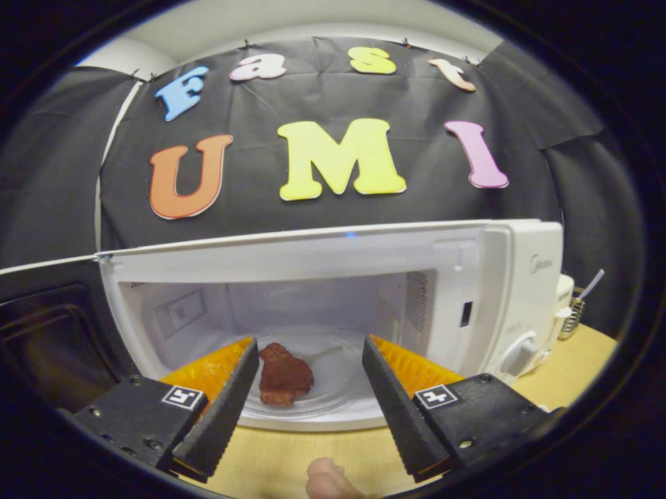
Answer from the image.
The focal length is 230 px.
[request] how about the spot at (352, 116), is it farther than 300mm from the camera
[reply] Yes.
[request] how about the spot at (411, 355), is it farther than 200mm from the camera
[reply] No.
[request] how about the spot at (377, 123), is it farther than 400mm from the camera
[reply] Yes.
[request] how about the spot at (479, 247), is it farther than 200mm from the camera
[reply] No.
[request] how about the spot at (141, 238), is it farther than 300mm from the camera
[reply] Yes.
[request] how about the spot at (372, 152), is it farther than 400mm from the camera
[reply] Yes.
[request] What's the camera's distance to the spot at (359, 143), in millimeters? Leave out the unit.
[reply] 575
